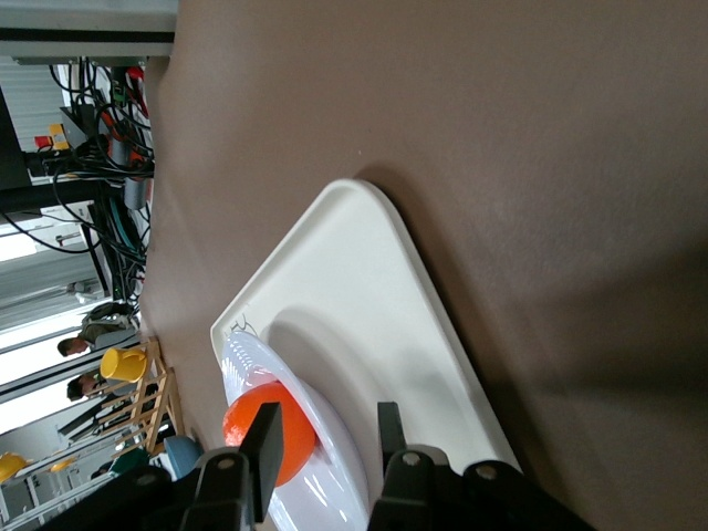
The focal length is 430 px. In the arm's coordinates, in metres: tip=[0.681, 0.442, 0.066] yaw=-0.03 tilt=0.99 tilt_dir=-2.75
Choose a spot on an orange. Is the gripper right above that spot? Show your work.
Orange: at (299, 434)
Spot straight below the gripper: (437, 363)
Offset right in the image ≈ -0.078 m
Offset up in the image ≈ -0.092 m
Image right, in the arm's axes = (cos(yaw), sin(yaw)) = (cos(-0.03), sin(-0.03)) = (1.000, -0.030)
Image up, in the arm's axes = (-sin(yaw), cos(yaw)) = (0.030, 1.000)
Move = offset right × image right + offset up × image up = -0.078 × (1.000, -0.030) + (-0.092) × (0.030, 1.000) = (-0.081, -0.090) m
New position = tip + move = (0.681, 0.442) + (-0.081, -0.090) = (0.600, 0.352) m
Length of the move = √((-0.081)² + (-0.090)²) = 0.121 m
Lined up (within 0.02 m)? 0.121 ≥ 0.02, so no
